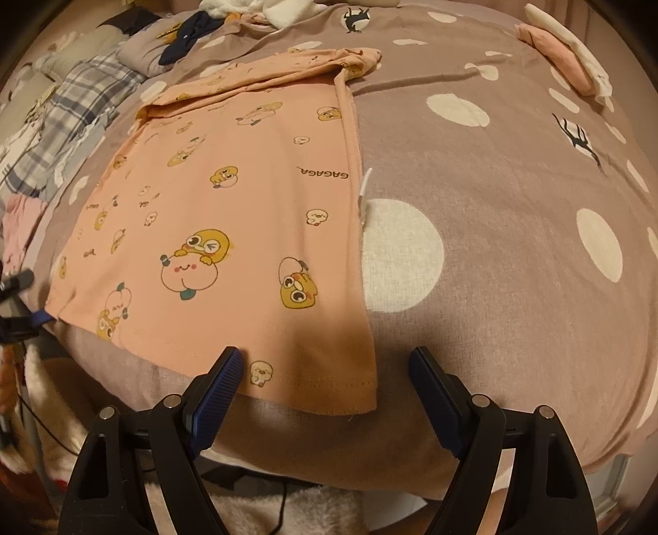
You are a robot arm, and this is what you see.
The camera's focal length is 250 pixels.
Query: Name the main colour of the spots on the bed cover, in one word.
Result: White
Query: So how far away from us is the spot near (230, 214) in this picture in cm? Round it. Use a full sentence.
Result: Looking through the camera, the spot near (230, 214) is about 15 cm away.
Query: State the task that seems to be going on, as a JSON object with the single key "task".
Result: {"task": "folding or spreading out a piece of fabric on a bed"}
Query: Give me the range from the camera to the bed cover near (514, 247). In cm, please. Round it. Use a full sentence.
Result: The bed cover near (514, 247) lies at roughly 12 cm from the camera.
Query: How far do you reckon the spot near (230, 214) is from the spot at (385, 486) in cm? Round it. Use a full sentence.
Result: The distance separating the spot near (230, 214) and the spot at (385, 486) is roughly 17 cm.
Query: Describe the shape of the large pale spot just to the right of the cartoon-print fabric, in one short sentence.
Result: The spot is roughly round.
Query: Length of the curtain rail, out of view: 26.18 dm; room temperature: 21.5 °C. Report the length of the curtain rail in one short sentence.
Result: The curtain rail is 26.18 dm long.
